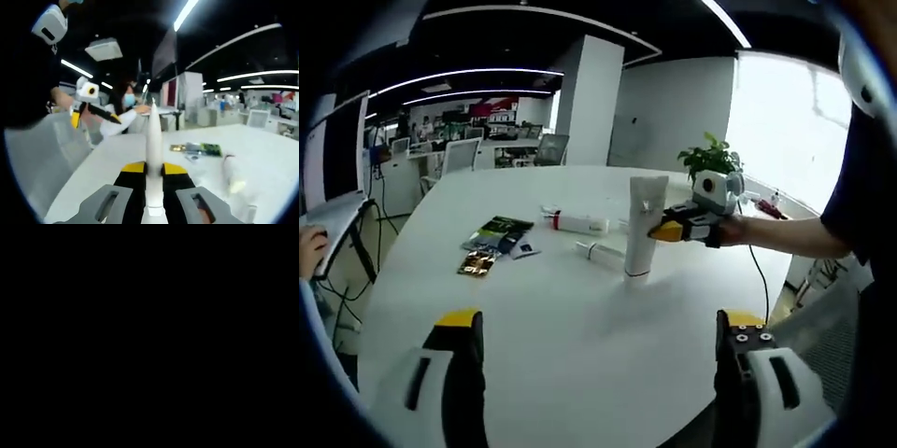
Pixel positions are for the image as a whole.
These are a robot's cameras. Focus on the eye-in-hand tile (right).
What's the z-distance of pixel (578,207) from the camera? A rough figure will do.
Answer: approximately 0.59 m
Order the green-black packet located at (499,229) and the gold sachet located at (477,264) by distance to the camera: which is closest?
Answer: the gold sachet
Compute the depth of the round white table located at (532,327) in camera coordinates. A rough figure will do.
Answer: approximately 0.22 m
The red-capped tube located at (575,223) is how far from the camera? A rough figure will do.
Answer: approximately 0.45 m
